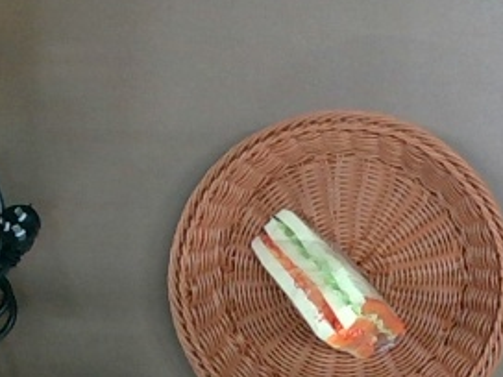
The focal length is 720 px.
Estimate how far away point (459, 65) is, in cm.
63.5
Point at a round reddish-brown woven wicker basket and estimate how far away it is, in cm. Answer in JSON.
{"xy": [370, 182], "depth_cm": 63.4}
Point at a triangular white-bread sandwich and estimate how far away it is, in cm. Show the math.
Location: (343, 307)
Endpoints: (299, 312), (349, 263)
Apparent span = sqrt((349 - 299)^2 + (312 - 263)^2) = 70 px
Actual span ≈ 5.5 cm
Depth = focal length * actual span / apparent span = 720 * 5.5 / 70 = 56.6 cm
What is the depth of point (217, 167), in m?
0.595
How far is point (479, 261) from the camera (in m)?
0.624
